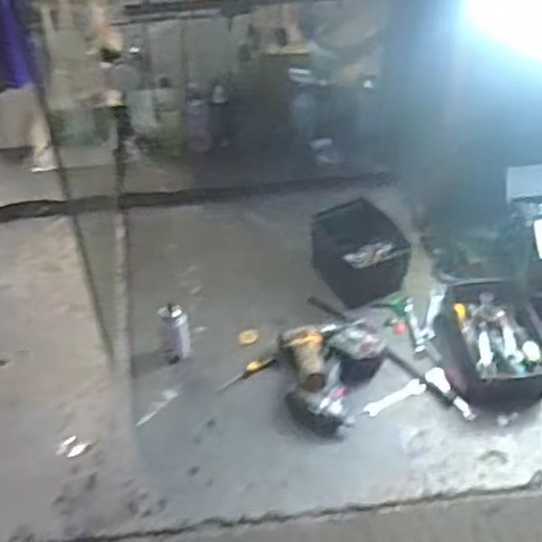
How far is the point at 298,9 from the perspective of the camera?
2188 mm

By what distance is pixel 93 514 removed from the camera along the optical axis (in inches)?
52.56

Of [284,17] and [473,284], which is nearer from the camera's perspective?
[473,284]

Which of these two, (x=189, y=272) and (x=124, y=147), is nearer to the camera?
(x=189, y=272)

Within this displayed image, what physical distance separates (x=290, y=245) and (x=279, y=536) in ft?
2.832

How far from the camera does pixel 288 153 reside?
213.5cm

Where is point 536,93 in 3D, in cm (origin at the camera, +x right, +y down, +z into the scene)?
(71.0, -46.1, 201.4)

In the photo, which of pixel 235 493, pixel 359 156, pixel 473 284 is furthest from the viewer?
pixel 359 156

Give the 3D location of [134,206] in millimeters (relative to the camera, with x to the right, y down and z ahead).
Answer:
(-384, -170, 2001)

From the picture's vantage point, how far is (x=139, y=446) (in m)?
1.476

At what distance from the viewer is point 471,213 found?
198.6cm

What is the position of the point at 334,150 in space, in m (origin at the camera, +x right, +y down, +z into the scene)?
(0.182, -0.341, 2.167)

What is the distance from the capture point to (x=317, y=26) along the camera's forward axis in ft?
7.196

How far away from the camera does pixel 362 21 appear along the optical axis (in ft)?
7.424

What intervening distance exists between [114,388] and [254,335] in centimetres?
34.6

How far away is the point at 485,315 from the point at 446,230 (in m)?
0.367

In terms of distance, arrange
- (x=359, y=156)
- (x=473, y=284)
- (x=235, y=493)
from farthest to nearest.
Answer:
(x=359, y=156)
(x=473, y=284)
(x=235, y=493)

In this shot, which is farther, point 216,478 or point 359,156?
point 359,156

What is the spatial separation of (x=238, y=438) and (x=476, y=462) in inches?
19.81

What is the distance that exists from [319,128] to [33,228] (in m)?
0.908

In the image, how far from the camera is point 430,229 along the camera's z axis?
6.578 ft

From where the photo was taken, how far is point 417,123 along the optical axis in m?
2.119

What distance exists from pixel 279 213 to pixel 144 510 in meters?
0.983
